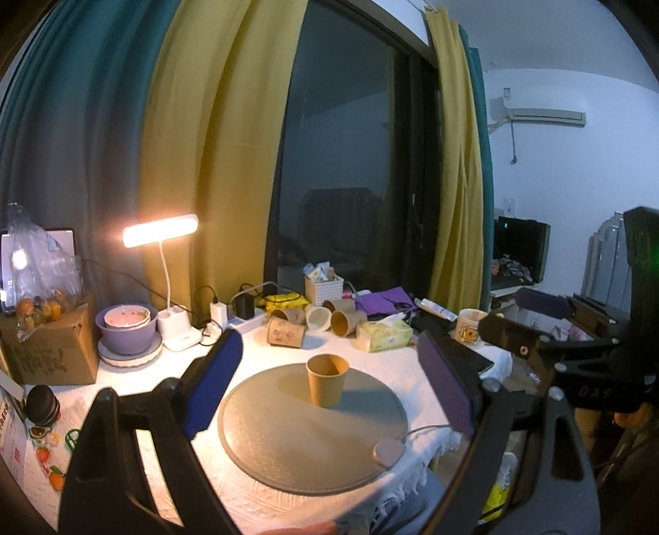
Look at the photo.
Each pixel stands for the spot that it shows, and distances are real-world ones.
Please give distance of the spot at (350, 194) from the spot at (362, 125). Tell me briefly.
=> Around 35.8 cm, point to point.
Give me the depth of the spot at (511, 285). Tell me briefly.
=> Its depth is about 125.8 cm.
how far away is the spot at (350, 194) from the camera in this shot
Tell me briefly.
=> 107.5 cm.
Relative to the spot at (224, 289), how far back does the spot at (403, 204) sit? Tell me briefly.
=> Estimated 65.3 cm.
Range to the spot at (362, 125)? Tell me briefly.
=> Estimated at 105.1 cm.
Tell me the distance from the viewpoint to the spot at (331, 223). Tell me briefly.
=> Looks like 101.6 cm.
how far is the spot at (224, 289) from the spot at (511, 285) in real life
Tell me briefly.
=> Roughly 155.0 cm.
